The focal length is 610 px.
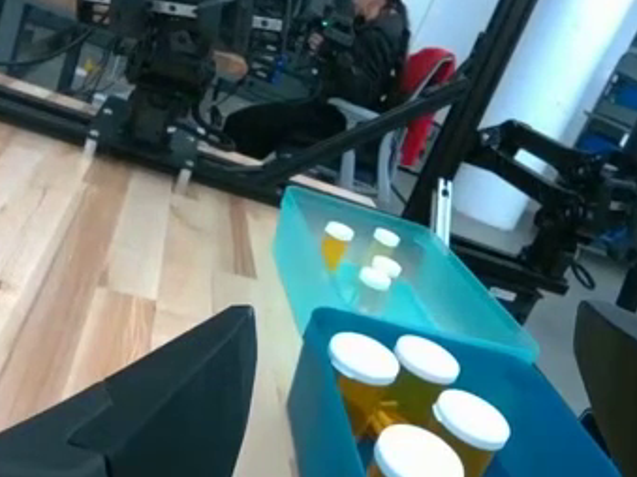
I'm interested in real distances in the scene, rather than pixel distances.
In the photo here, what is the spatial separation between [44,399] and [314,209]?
36.4 centimetres

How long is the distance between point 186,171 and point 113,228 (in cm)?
18.6

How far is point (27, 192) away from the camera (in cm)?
55.7

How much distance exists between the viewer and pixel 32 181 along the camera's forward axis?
0.582 meters

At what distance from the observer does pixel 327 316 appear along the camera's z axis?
1.338 ft

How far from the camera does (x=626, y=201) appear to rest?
81.6cm

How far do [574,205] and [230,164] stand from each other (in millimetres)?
484

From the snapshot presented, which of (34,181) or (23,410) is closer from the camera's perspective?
(23,410)

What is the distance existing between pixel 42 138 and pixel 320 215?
1.053ft

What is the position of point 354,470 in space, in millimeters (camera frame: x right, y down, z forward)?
(17, 107, 282)

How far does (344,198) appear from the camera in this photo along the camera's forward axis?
2.933ft

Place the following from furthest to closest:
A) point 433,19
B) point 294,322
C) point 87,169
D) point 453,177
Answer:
point 433,19, point 453,177, point 87,169, point 294,322

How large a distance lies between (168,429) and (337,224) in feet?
1.760

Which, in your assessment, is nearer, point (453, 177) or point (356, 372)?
point (356, 372)

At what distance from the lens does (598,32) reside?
398.1 cm

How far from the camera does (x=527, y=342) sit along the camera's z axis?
19.82 inches

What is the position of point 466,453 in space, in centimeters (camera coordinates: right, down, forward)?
(8.3, 12.0, 33.6)

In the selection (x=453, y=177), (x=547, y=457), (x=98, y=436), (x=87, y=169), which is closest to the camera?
(x=98, y=436)

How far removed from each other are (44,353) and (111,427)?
34.5 cm

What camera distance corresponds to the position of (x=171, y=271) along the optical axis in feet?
1.736

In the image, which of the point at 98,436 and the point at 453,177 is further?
the point at 453,177

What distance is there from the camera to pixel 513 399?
0.456 metres

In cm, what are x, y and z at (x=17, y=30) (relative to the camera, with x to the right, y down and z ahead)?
(-89.2, -61.9, 184.6)
